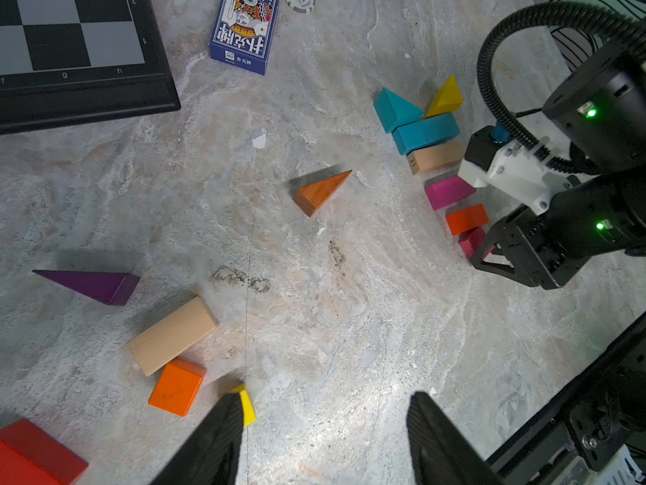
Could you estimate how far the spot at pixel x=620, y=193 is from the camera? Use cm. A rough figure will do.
approx. 20 centimetres
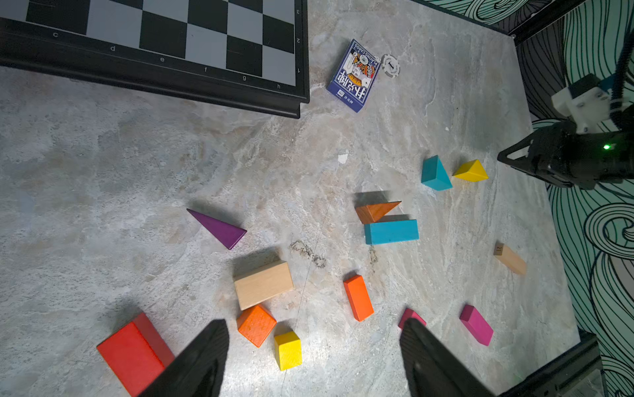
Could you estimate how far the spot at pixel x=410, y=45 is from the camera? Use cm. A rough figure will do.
approx. 42 centimetres
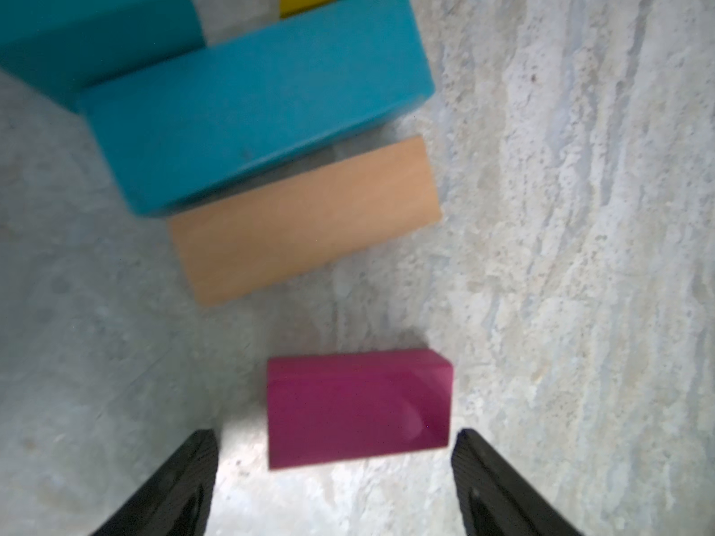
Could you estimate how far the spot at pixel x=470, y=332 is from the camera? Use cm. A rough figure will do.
approx. 12 centimetres
